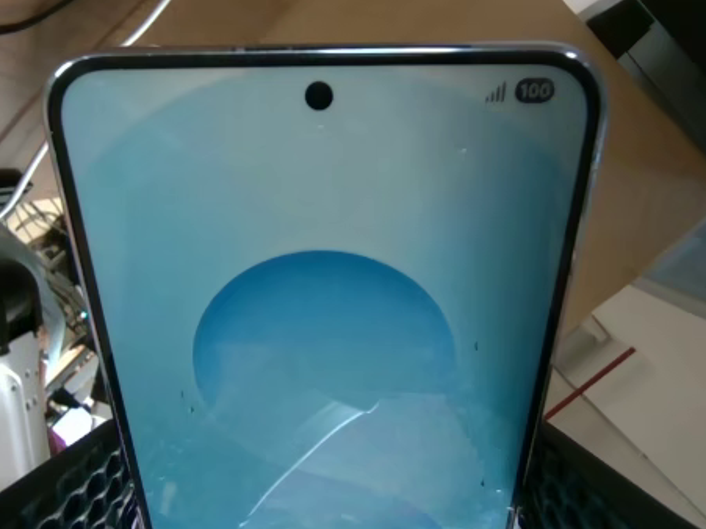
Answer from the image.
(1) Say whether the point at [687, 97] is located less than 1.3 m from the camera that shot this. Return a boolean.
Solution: True
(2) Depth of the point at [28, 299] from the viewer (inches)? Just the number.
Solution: 17.7
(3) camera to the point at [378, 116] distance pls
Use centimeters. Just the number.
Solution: 6.8
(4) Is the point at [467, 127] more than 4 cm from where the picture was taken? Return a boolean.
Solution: True
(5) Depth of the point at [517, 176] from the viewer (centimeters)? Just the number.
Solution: 7.1
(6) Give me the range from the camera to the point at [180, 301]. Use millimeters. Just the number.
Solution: 78
